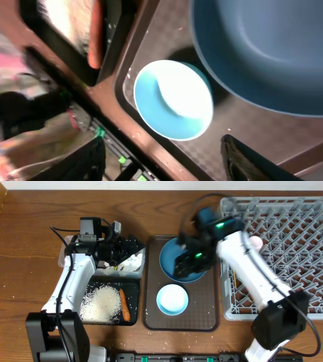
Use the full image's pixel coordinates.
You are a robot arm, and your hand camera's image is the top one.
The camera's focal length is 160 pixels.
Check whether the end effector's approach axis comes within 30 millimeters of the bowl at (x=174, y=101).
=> no
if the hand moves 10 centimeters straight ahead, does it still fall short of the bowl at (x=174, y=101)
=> yes
